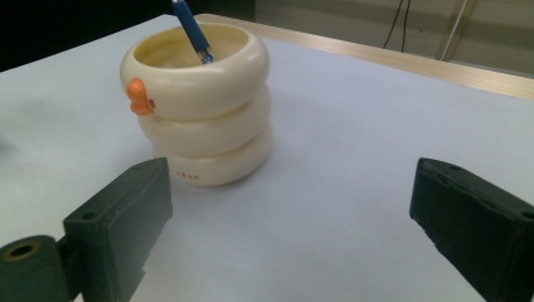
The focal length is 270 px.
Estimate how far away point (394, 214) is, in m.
0.19
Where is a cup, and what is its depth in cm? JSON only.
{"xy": [200, 103], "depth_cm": 16.1}
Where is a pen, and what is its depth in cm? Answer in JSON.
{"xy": [203, 53], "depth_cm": 20.1}
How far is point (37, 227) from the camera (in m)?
0.20
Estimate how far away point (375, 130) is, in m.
0.26
